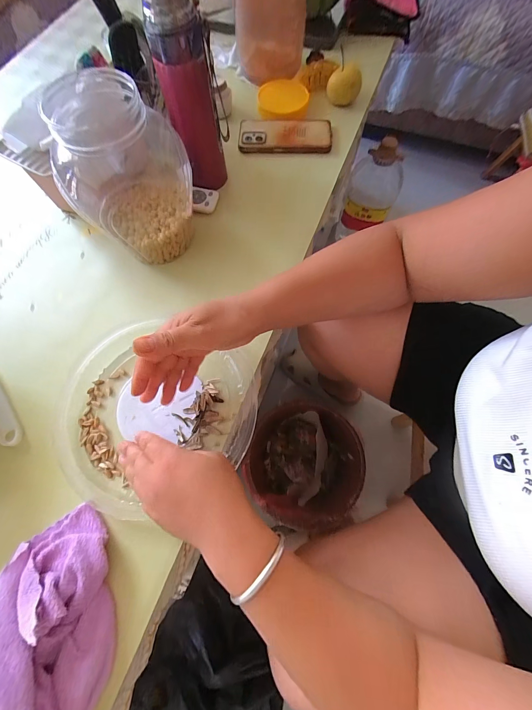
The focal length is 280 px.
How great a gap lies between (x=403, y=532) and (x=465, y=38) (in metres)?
1.38

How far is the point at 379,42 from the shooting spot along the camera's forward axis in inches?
24.44

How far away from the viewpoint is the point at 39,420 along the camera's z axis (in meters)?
0.34

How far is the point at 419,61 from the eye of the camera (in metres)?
0.91

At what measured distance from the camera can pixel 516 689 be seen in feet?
0.62

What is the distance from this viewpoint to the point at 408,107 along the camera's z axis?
1013 millimetres

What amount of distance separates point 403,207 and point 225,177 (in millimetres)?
1059

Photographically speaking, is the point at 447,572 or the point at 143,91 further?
the point at 143,91

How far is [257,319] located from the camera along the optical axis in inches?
10.68

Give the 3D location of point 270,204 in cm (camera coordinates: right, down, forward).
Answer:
(0.7, -25.4, 47.3)

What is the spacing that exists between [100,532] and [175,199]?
43.8cm

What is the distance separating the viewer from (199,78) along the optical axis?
329 mm

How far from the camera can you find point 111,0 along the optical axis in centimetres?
38.9

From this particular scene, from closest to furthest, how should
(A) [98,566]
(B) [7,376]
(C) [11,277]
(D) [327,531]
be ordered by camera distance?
(A) [98,566], (B) [7,376], (C) [11,277], (D) [327,531]

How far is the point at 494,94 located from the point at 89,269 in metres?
1.37

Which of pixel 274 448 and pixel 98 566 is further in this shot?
pixel 274 448

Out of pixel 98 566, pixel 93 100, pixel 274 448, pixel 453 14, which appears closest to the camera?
pixel 98 566

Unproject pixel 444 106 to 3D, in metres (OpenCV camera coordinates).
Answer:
(0.639, -0.887, 0.998)

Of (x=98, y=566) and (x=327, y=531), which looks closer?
(x=98, y=566)

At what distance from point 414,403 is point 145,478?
17.00 inches

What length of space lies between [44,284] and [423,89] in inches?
51.82

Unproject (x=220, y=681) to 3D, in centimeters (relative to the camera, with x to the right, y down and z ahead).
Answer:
(-7.5, 53.9, 46.1)

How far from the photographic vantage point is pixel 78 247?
43.3 cm
